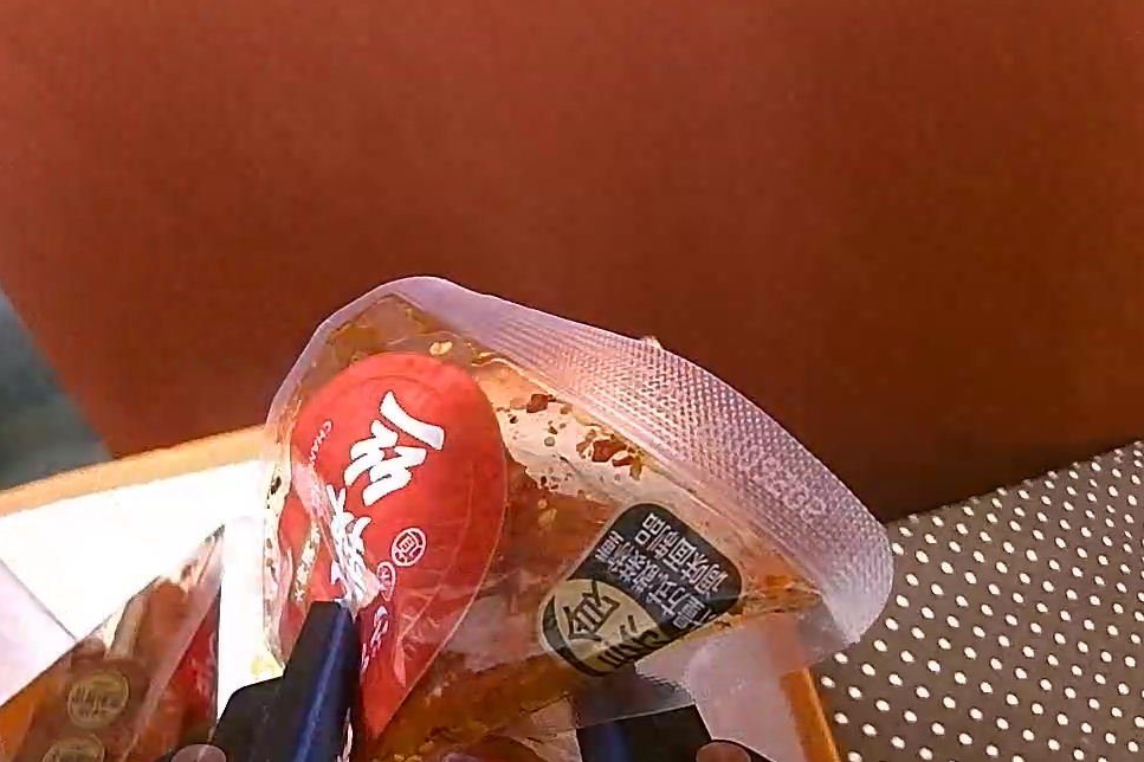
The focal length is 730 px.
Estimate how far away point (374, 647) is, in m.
0.103
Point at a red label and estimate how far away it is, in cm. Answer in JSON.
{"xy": [400, 464], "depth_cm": 11.0}
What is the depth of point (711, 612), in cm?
8.6
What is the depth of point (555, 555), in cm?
9.3
